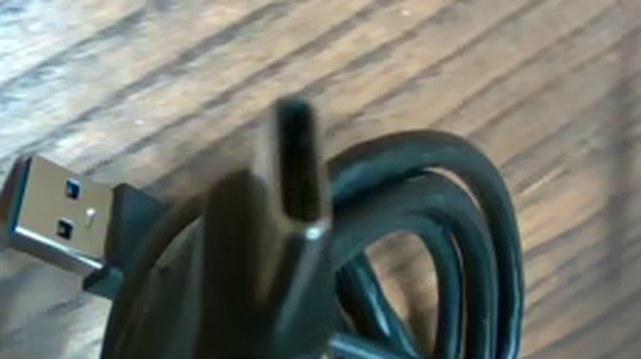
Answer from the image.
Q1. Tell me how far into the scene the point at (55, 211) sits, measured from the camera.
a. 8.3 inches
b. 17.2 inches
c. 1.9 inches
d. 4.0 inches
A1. d. 4.0 inches

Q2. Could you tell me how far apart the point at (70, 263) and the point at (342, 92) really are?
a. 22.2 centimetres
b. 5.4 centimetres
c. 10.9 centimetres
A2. b. 5.4 centimetres

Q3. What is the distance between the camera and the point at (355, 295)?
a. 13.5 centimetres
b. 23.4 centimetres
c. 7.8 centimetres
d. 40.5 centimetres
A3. a. 13.5 centimetres

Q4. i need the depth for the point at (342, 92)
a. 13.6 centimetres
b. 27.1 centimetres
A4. a. 13.6 centimetres

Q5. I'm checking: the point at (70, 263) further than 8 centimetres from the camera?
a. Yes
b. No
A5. a. Yes

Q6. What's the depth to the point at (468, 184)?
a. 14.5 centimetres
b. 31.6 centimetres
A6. a. 14.5 centimetres

